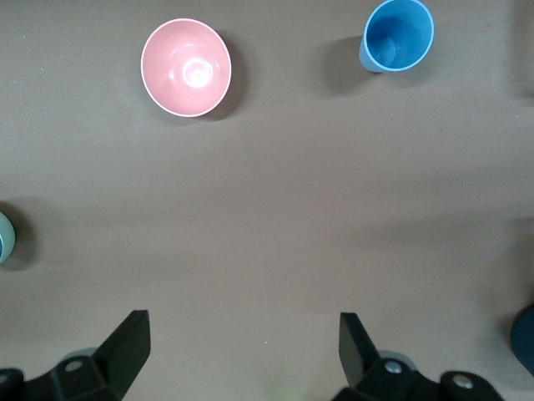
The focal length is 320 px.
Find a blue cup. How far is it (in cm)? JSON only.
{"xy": [397, 38], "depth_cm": 47.0}
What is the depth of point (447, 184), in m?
0.528
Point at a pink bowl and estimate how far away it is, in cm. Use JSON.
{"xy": [186, 66], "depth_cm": 50.7}
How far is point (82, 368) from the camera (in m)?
0.105
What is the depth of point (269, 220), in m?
0.568
